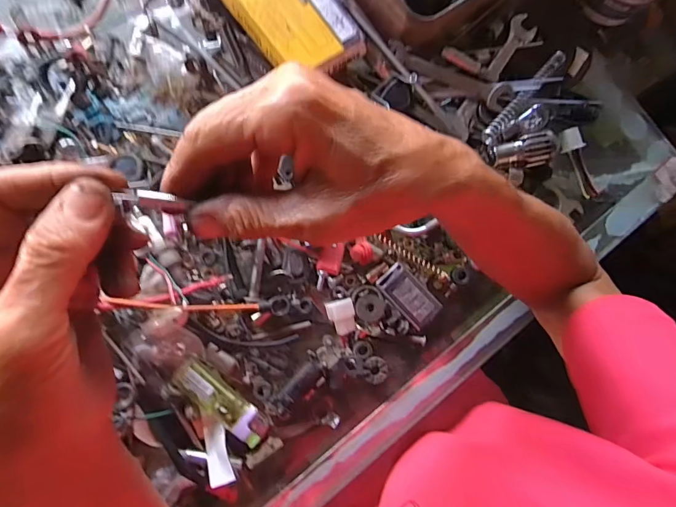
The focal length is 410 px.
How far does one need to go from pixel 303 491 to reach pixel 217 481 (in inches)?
3.18

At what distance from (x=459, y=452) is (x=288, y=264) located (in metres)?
0.204

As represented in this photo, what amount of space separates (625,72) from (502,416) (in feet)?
1.619

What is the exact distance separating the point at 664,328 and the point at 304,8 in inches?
13.33

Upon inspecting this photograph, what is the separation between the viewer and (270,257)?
1.116 ft

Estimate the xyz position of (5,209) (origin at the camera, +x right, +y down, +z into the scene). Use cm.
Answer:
(-12.5, -1.6, 15.2)

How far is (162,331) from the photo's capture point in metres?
0.294

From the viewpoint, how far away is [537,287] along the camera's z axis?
308 mm

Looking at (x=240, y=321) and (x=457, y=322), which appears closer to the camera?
(x=240, y=321)

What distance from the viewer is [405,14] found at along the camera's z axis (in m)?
0.331

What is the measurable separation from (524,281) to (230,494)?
11.19 inches

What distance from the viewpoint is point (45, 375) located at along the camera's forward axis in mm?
142

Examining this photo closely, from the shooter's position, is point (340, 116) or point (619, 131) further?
point (619, 131)

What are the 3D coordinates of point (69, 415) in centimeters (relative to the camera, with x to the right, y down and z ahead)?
(-10.4, 6.3, 15.8)

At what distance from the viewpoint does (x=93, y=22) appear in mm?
348

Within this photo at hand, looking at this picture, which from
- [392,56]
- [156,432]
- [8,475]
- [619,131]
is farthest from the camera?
[619,131]

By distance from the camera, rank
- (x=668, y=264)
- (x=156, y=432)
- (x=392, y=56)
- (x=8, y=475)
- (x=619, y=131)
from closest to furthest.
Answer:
(x=8, y=475), (x=156, y=432), (x=392, y=56), (x=619, y=131), (x=668, y=264)

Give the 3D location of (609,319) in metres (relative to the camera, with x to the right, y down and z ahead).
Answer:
(0.172, 0.042, 0.257)

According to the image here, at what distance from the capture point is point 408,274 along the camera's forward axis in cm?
35.4

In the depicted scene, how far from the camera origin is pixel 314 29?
1.039 ft

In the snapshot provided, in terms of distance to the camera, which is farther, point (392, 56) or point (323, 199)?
point (392, 56)

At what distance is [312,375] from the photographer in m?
0.328

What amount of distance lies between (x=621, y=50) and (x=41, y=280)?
67.5cm
